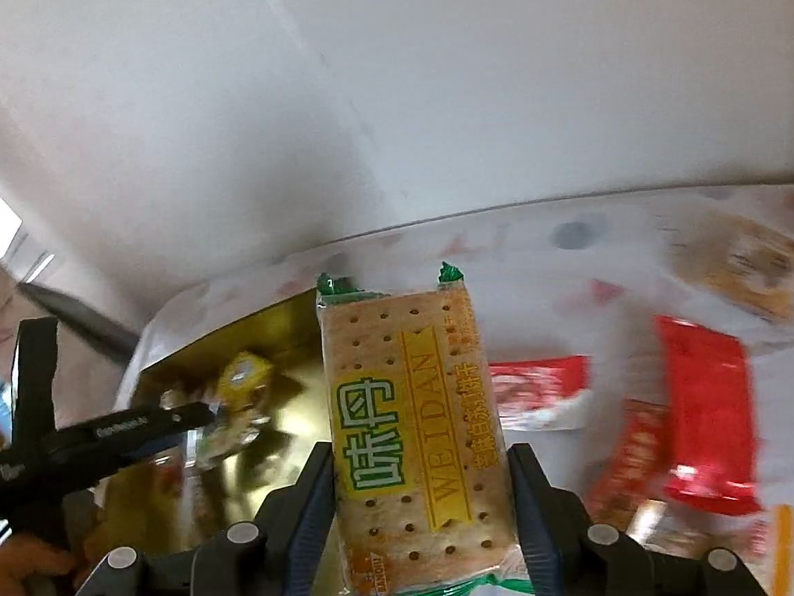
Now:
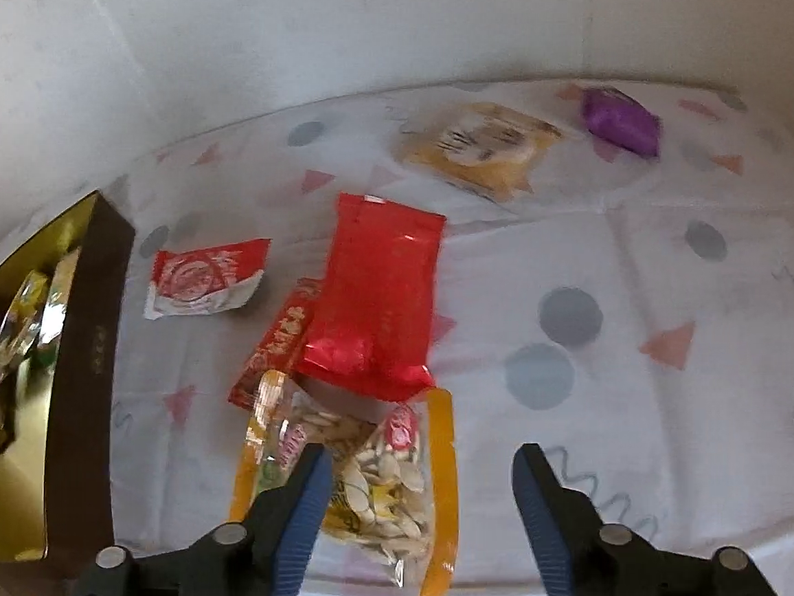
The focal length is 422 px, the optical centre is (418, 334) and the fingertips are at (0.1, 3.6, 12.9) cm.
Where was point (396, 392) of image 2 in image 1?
[737, 508]
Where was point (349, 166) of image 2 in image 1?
[635, 279]
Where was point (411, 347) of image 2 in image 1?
[743, 467]
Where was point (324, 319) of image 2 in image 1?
[683, 448]
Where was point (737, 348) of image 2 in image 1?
out of view
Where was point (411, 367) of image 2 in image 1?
[744, 484]
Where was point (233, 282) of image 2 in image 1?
[558, 400]
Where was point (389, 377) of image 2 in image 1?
[733, 495]
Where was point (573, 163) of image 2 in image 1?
out of view
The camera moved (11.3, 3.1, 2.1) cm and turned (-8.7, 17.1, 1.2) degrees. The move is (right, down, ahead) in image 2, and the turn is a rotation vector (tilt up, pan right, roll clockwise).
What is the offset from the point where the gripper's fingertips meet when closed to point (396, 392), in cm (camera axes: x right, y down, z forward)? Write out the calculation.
Same point in image 1: (737, 508)
Lens distortion: too large to triangulate
Estimated depth ≈ 17.5 cm
Right of the camera = (x - centre x) · depth / focal length = (396 - 418) · 17.5 / 422 = -0.9 cm
Down from the camera = (y - centre y) · depth / focal length = (392 - 334) · 17.5 / 422 = 2.4 cm
Offset = (right, down, depth) - fingertips = (-0.9, 2.4, 17.5) - (0.1, 3.6, 12.9) = (-1.0, -1.2, 4.6) cm
Would the fingertips close on that exact spot? no
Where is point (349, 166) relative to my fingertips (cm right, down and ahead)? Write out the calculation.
Same point in image 1: (635, 279)
Lens distortion: too large to triangulate
Estimated depth ≈ 26.5 cm
Right of the camera ≈ -4.7 cm
Down from the camera ≈ -11.2 cm
Offset = (right, down, depth) - fingertips = (-4.7, -11.2, 26.5) - (0.1, 3.6, 12.9) = (-4.8, -14.8, 13.6) cm
Would the fingertips close on that exact spot? no
